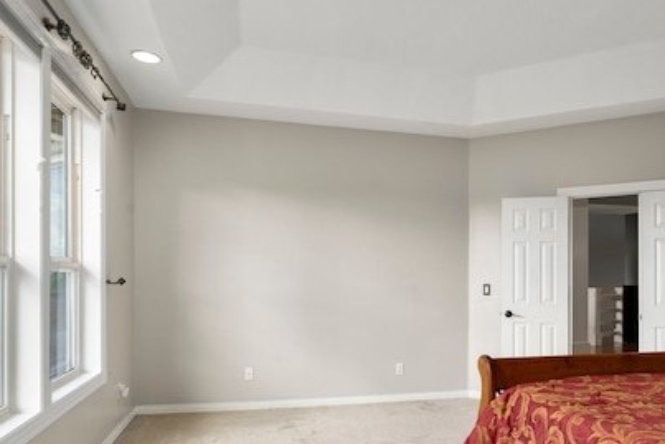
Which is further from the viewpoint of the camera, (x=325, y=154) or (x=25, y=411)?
(x=325, y=154)

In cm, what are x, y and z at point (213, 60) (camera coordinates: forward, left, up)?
(358, 86, 119)

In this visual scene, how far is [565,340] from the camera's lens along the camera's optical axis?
3.69m

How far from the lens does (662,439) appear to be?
103cm

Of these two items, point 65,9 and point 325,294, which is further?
point 325,294

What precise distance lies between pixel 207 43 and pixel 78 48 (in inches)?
33.8

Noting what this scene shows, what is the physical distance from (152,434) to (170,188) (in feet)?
6.60

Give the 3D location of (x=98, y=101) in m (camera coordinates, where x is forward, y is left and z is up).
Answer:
(3.16, 1.50, 0.76)

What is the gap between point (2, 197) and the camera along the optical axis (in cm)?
219

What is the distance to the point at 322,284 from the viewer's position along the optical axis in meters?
4.10

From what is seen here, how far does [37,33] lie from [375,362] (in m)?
3.32

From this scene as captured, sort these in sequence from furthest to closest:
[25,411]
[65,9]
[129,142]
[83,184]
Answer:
[129,142]
[83,184]
[65,9]
[25,411]

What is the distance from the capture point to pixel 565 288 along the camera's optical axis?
3.76m

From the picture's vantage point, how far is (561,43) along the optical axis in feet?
11.1

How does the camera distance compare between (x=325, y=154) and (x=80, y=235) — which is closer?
(x=80, y=235)

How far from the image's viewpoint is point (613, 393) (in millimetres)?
1453

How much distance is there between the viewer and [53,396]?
241 cm

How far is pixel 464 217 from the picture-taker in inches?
171

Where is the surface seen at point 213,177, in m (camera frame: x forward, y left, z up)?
(4.11, 1.02, 0.37)

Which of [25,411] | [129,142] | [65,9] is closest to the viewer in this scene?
[25,411]

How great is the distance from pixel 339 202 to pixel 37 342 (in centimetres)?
260

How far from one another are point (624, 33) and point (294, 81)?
254 centimetres

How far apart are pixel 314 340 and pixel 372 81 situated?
2355 millimetres
